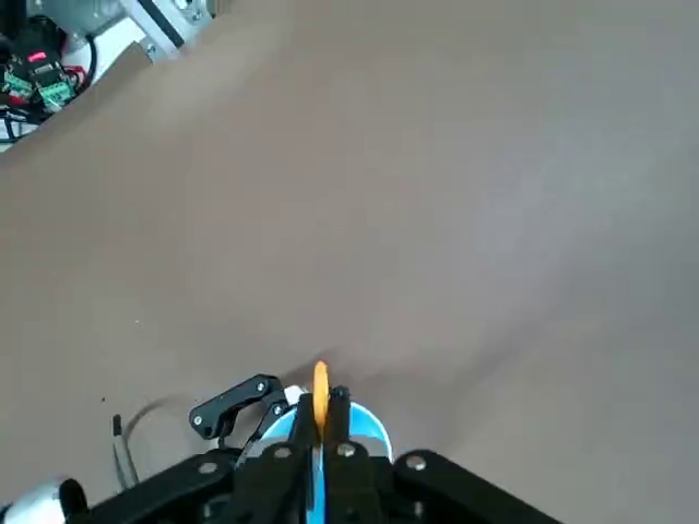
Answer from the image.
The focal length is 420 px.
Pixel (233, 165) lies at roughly 389 millimeters from the camera.
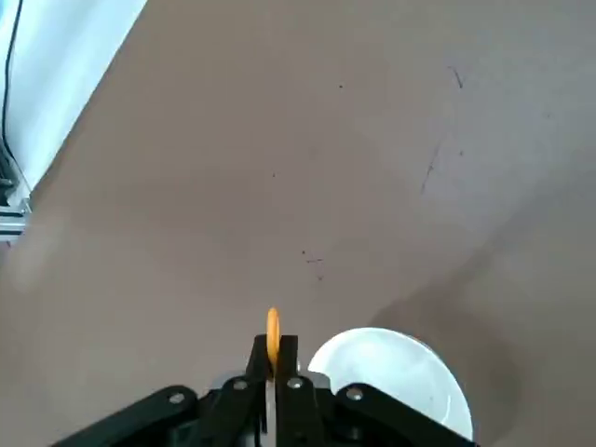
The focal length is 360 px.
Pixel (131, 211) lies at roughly 450 millimeters from the camera.
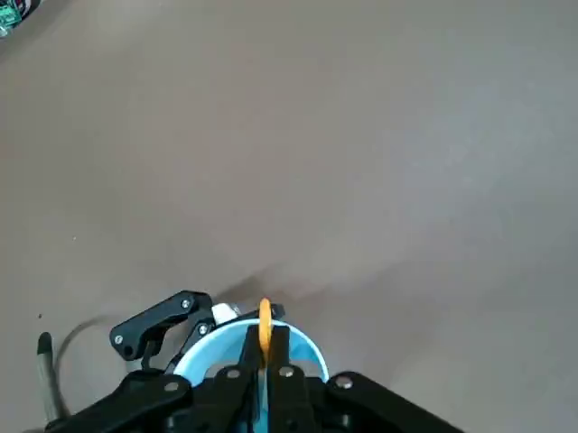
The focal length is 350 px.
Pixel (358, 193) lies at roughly 258 millimeters from the camera.
